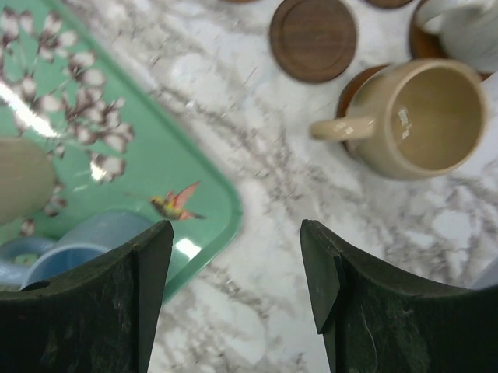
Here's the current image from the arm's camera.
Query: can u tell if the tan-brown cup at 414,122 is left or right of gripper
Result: The tan-brown cup at 414,122 lies to the gripper's right.
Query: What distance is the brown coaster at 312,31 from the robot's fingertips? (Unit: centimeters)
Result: Distance from the claw tips to the brown coaster at 312,31 is estimated at 24.0 cm.
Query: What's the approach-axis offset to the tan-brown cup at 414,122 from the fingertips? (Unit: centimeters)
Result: The forward distance from the fingertips along the tool axis to the tan-brown cup at 414,122 is 15.8 cm.
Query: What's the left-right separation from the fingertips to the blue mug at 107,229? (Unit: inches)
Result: For the fingers to line up with the blue mug at 107,229, the hand should shift 4.5 in left.
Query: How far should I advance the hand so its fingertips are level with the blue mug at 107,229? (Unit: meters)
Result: Depth-wise, along the approach, the blue mug at 107,229 lies in front of the fingers by 0.059 m.
